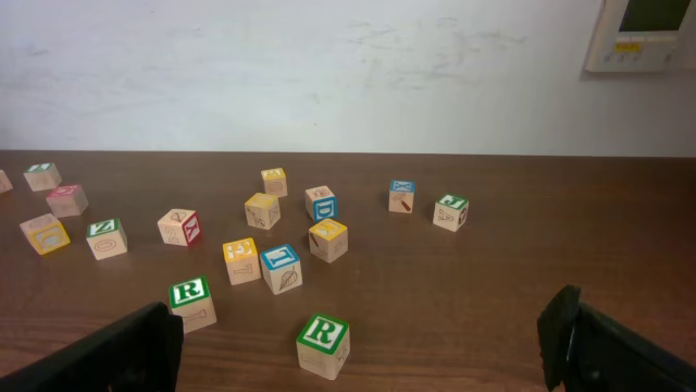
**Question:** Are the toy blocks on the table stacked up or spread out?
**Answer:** The blocks are spread out across the table.

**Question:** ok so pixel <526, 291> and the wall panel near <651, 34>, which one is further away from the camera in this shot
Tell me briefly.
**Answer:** The wall panel near <651, 34>.

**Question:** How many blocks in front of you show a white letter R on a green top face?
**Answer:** There are two blocks with a white R on a green top face.

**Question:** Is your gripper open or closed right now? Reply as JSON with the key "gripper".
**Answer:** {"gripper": "open"}

